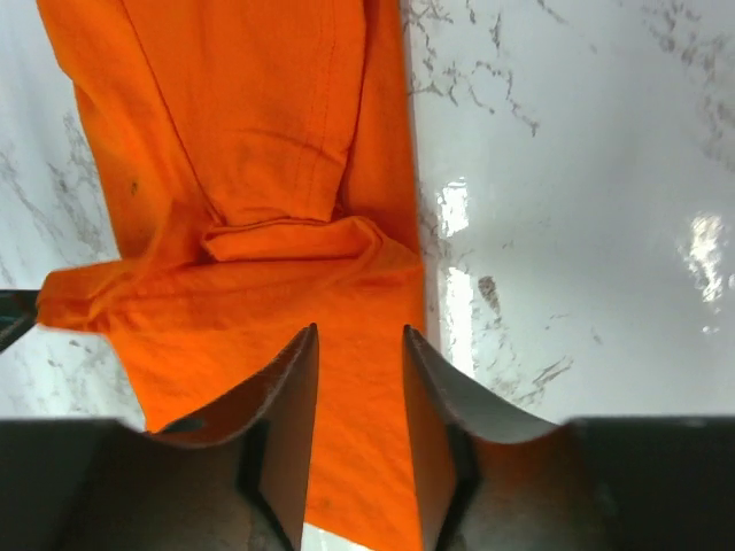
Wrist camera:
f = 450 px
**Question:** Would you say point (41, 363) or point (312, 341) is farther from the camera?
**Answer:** Point (41, 363)

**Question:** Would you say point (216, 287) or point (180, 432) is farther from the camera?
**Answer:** Point (216, 287)

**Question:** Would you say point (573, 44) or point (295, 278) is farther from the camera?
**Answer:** Point (295, 278)

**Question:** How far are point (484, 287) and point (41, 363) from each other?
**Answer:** Around 43.7 centimetres

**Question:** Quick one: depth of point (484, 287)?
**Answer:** Around 17.7 centimetres

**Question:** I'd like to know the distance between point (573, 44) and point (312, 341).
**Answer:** Around 12.2 centimetres

